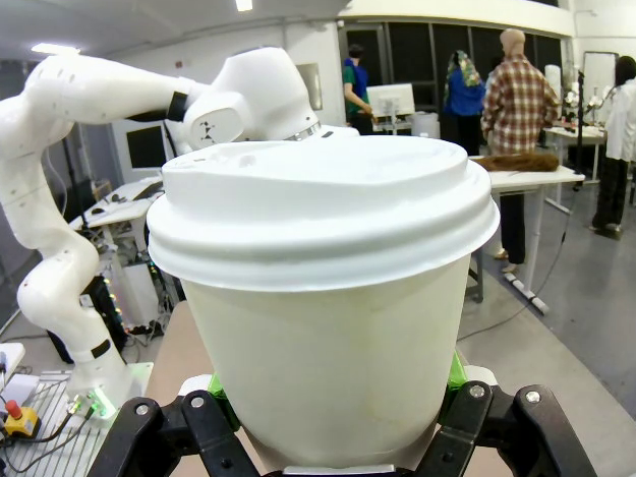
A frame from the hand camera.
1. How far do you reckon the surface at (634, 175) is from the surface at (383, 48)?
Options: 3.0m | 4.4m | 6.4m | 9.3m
4.4m
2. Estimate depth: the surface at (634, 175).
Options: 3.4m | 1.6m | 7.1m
3.4m
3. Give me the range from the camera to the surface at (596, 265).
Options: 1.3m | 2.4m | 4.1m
2.4m
